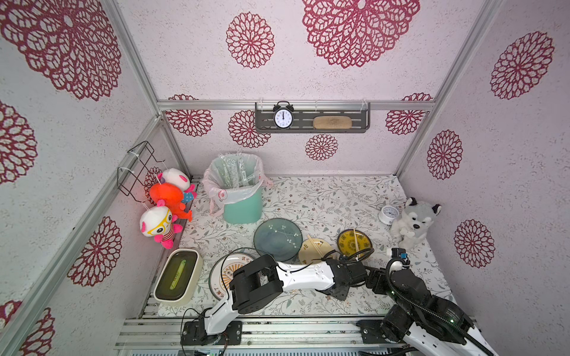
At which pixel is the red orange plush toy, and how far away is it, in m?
(165, 192), 0.913 m
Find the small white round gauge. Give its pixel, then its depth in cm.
(388, 213), 103.1 cm
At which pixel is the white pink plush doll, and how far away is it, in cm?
(175, 176), 95.4 cm
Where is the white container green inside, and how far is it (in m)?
(178, 263), 0.866 m
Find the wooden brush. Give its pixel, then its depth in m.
(319, 122), 0.926 m
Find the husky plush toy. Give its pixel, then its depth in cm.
(410, 228), 86.1 cm
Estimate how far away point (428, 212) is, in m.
0.831
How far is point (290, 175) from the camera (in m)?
1.273
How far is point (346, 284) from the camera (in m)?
0.617
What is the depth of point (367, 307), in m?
0.811
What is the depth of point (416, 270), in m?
0.900
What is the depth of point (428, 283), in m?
0.866
